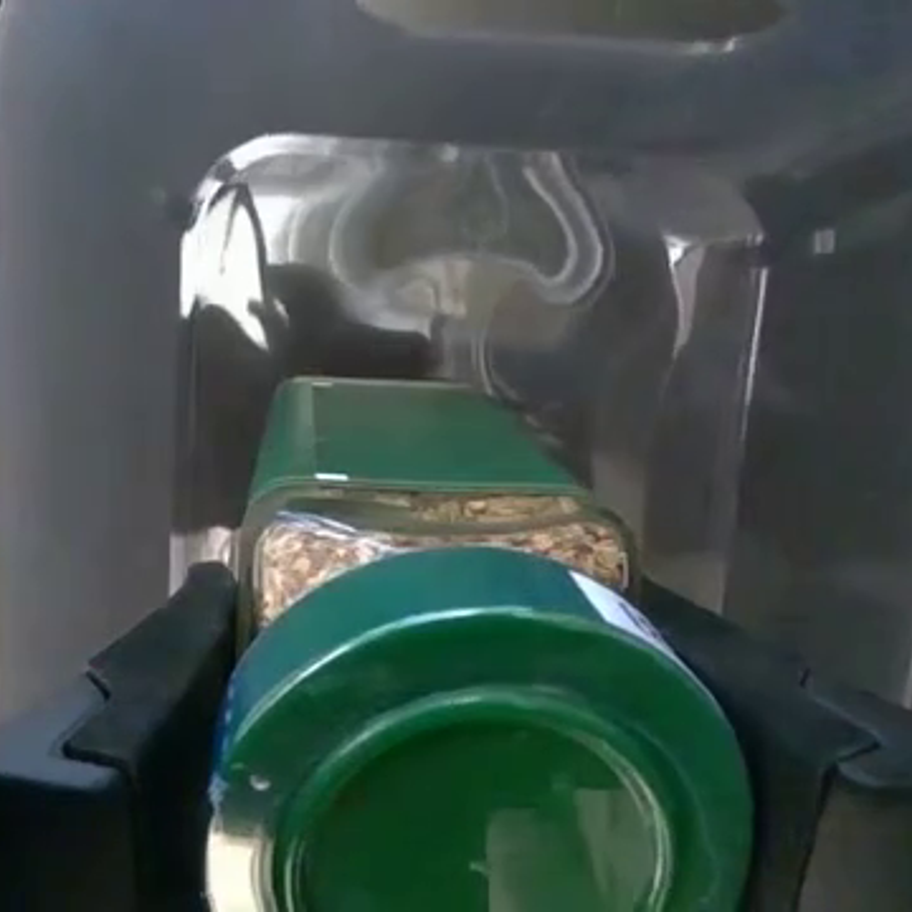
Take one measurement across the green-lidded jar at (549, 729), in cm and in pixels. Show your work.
True span ~ 3.9 cm
Opposite edges: (219, 729), (730, 729)
Span in the image = 730 - 219 = 511 px
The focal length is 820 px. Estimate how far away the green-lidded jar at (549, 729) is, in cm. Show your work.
Distance from the camera = focal length * true span / span in the image = 820 * 3.9 / 511 = 6.3 cm
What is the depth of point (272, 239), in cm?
17.3
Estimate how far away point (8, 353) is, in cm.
17.8
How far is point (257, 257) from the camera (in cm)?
17.4
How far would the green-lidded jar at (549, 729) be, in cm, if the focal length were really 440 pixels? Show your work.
Distance from the camera = focal length * true span / span in the image = 440 * 3.9 / 511 = 3.4 cm
